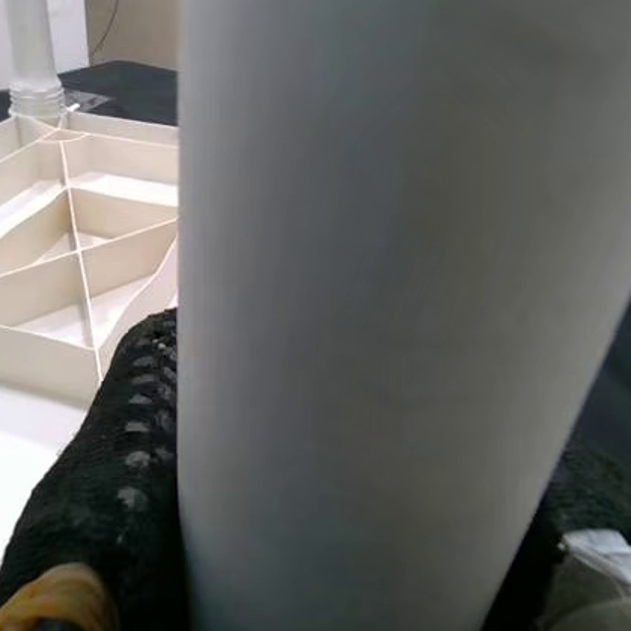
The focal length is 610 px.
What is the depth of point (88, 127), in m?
0.43
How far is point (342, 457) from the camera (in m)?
0.05
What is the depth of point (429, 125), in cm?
4.5
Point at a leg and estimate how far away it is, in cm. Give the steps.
Pixel: (399, 292)
Endpoints: (179, 308), (624, 308)
Size in the image = 624 - 179 = 445 px
Real size: about 4.1 cm
Depth = focal length * real size / size in the image = 610 * 4.1 / 445 = 5.6 cm
